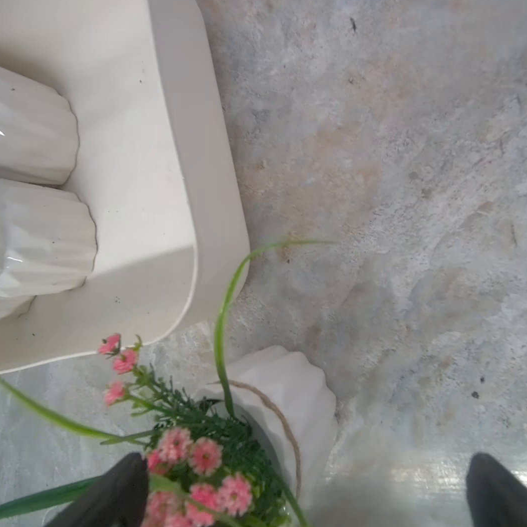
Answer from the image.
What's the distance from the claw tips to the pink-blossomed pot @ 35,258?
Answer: 11.0in
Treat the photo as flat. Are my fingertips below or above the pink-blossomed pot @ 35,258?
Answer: below
